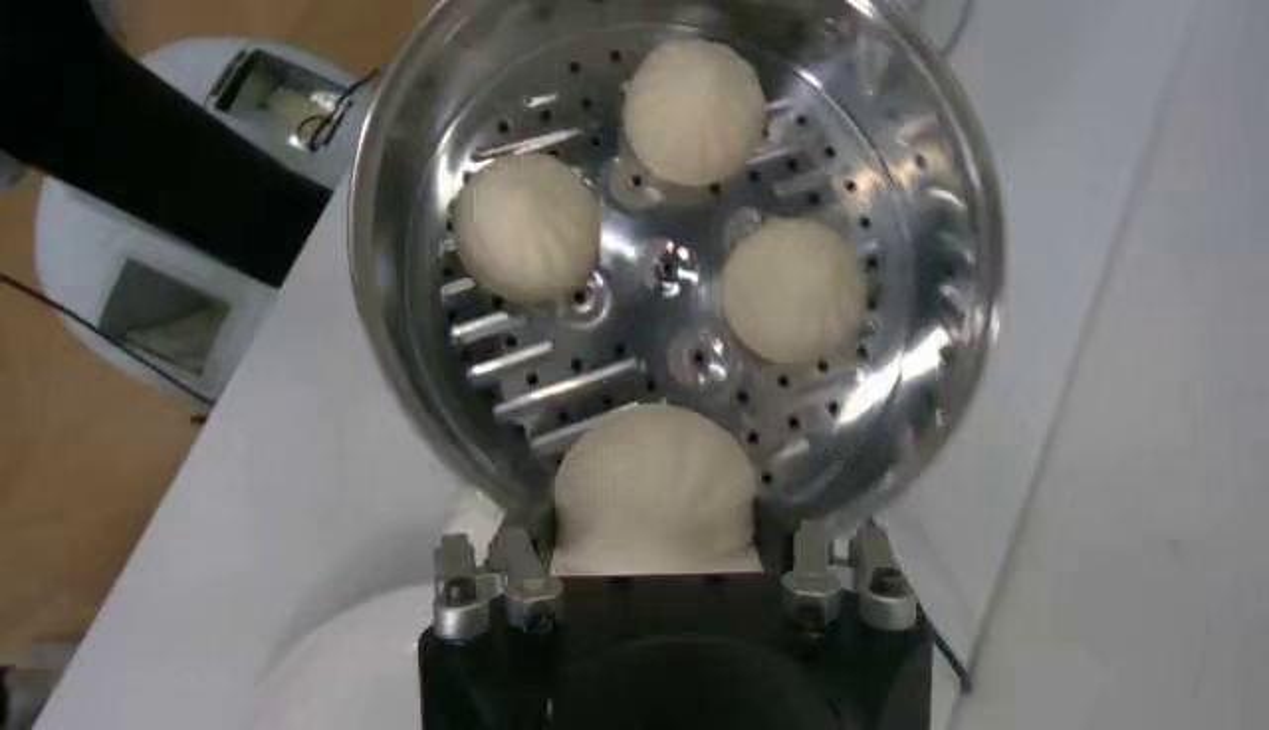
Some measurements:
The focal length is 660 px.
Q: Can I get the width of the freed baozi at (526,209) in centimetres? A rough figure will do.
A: Roughly 7 cm.
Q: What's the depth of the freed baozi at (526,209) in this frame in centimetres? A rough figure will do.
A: Roughly 30 cm.
